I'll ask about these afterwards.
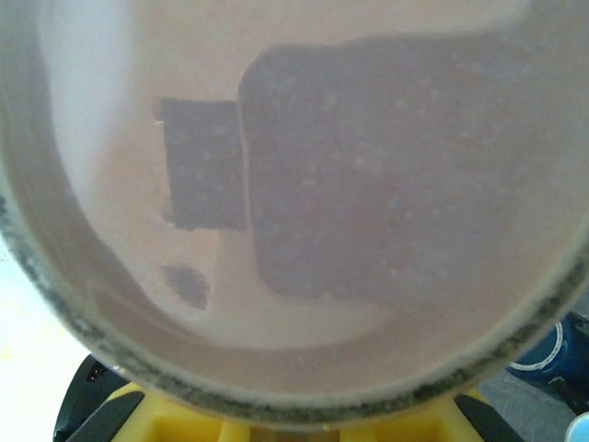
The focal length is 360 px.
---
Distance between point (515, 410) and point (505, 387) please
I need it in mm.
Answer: 27 millimeters
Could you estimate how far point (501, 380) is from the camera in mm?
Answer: 447 millimeters
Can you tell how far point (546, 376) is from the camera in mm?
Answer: 328 millimeters
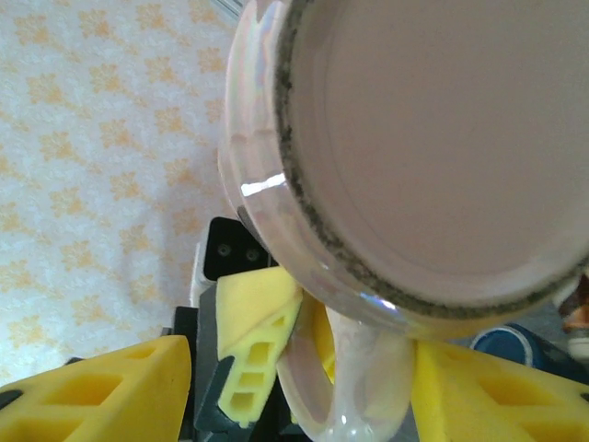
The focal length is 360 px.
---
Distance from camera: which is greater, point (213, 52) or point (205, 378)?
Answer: Point (213, 52)
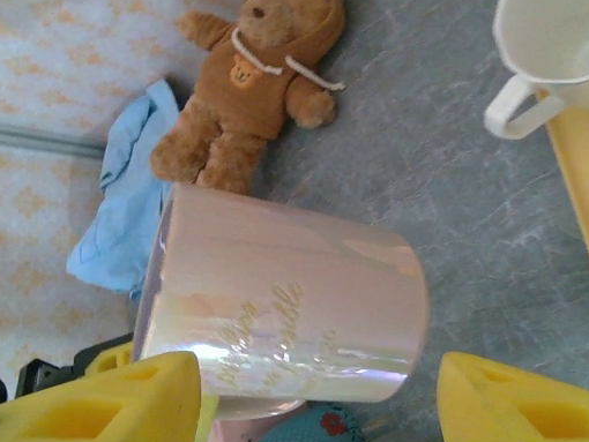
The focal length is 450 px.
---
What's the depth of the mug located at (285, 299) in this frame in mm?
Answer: 172 millimeters
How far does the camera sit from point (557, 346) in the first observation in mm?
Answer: 328 millimeters
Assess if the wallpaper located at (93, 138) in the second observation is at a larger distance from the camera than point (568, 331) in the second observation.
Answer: Yep
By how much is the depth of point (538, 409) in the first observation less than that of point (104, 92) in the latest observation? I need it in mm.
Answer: 377 millimeters
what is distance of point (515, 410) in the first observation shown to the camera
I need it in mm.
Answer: 414 millimeters
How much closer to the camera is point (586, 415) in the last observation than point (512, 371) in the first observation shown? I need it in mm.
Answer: 291 millimeters
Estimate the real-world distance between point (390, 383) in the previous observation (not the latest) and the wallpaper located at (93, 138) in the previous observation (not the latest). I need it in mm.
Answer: 681 millimeters
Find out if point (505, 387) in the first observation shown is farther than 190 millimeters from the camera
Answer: Yep
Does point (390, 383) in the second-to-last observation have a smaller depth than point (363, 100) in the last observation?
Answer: Yep
